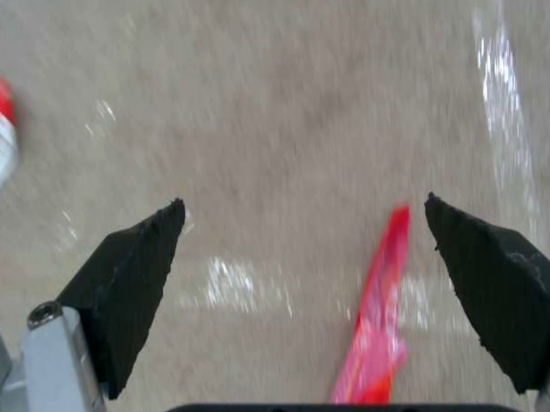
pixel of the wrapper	x=377, y=321
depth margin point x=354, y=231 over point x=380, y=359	72 millimeters
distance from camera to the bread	not in the image
